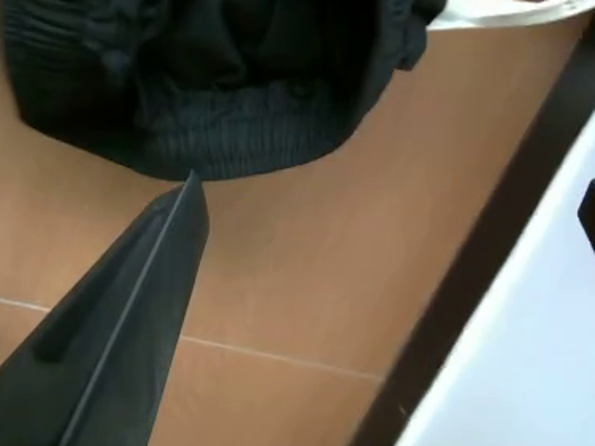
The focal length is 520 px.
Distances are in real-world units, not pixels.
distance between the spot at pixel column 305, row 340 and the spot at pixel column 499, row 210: 33.1 cm
